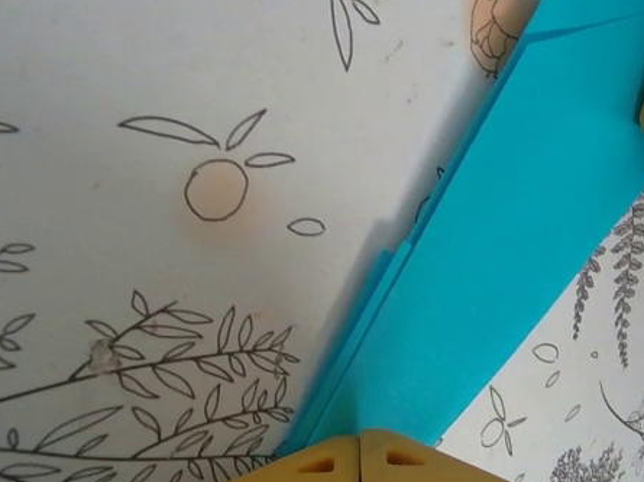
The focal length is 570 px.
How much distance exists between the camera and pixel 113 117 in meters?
0.065

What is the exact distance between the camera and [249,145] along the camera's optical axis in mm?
75

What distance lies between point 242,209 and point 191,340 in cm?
1.9

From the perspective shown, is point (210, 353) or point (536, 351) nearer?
point (210, 353)

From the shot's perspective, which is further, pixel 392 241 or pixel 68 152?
pixel 392 241

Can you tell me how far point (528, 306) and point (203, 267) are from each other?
6.8 cm

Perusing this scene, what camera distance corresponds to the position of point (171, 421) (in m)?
0.077

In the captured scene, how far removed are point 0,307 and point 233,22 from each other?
0.042 m

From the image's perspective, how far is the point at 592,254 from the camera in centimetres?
12.2

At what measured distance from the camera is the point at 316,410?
8.9cm

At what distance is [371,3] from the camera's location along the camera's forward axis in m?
0.080

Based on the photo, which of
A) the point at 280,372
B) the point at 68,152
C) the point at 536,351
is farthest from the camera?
the point at 536,351

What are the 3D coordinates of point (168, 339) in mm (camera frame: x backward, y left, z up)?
(-74, 20, -13)

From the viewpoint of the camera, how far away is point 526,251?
0.351 feet

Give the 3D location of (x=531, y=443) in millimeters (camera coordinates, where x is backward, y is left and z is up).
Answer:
(-126, -48, -46)

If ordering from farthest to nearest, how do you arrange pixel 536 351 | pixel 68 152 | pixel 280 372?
pixel 536 351 > pixel 280 372 > pixel 68 152

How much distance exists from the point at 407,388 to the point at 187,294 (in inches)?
1.71

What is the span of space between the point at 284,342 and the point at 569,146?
6.7 centimetres

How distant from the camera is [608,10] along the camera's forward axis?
0.342 ft

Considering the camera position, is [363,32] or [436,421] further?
[436,421]

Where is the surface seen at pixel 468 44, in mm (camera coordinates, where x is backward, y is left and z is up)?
(-91, -24, 32)

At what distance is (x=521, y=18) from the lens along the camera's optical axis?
0.316 feet

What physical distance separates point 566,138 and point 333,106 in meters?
0.052
